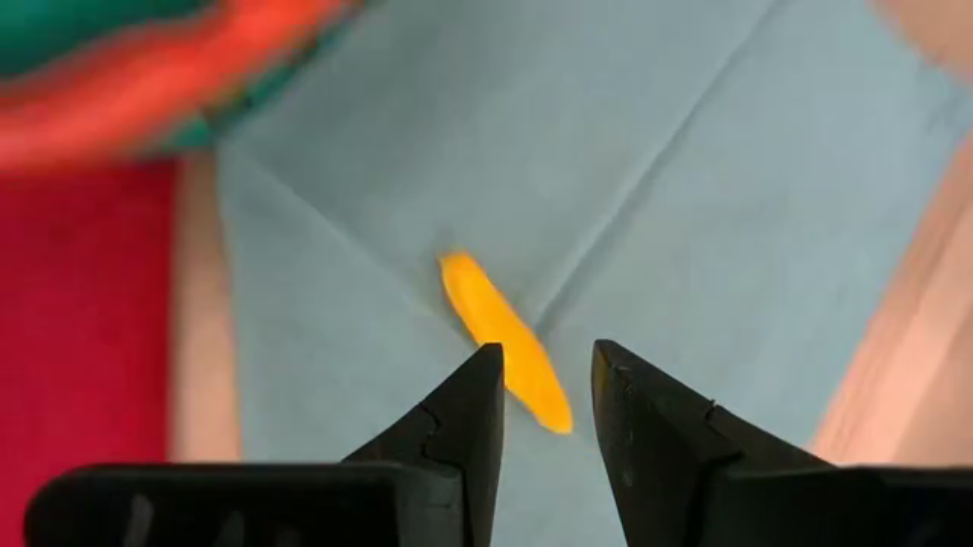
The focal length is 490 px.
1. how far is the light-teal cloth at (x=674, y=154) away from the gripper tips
~12.8 cm
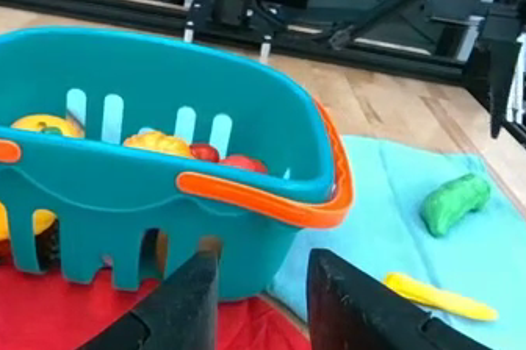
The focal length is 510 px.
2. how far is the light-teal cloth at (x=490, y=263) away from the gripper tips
~32.3 cm
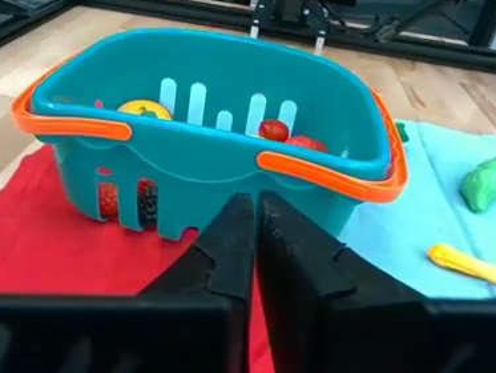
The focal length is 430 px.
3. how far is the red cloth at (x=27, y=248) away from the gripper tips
~21.4 cm
